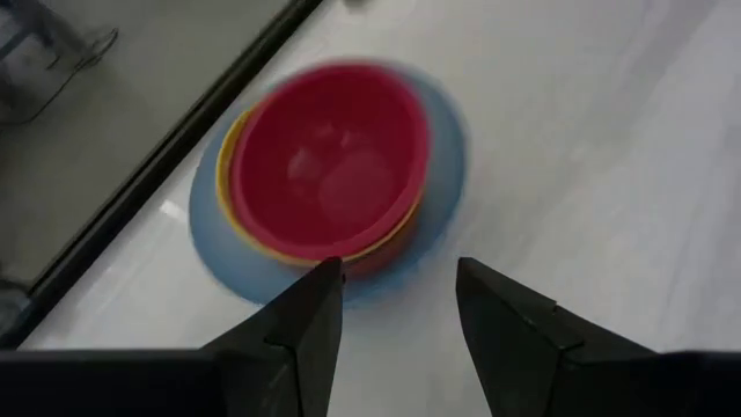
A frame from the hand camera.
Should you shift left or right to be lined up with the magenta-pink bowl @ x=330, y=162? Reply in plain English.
For alignment with the magenta-pink bowl @ x=330, y=162, the direction of travel is left.

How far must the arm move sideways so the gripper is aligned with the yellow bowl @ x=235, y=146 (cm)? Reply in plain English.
The sideways correction needed to align the end effector with the yellow bowl @ x=235, y=146 is 9 centimetres to the left.

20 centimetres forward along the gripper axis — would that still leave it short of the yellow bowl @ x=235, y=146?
no

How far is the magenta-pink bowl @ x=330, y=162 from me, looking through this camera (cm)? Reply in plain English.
From where the picture was taken, the magenta-pink bowl @ x=330, y=162 is about 24 centimetres away.

